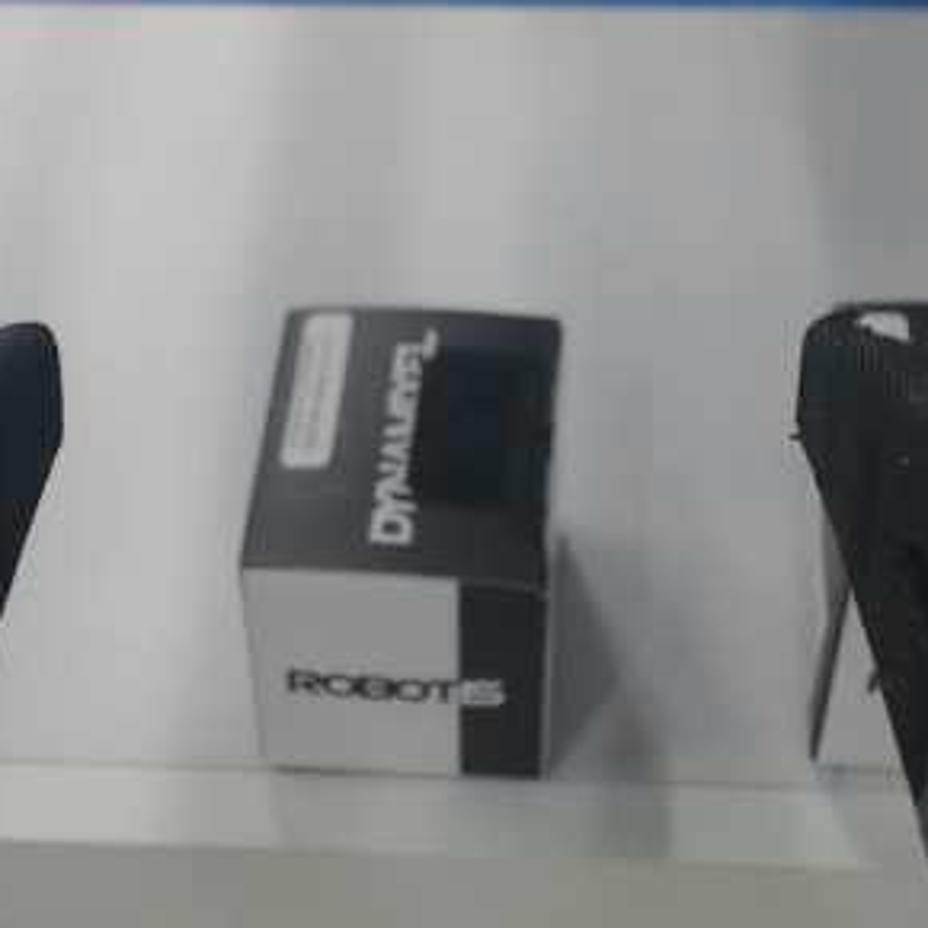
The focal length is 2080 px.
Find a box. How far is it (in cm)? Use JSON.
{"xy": [401, 552], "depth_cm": 31.7}
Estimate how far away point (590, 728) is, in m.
0.358
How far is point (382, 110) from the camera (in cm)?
48.4
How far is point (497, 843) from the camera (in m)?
0.343
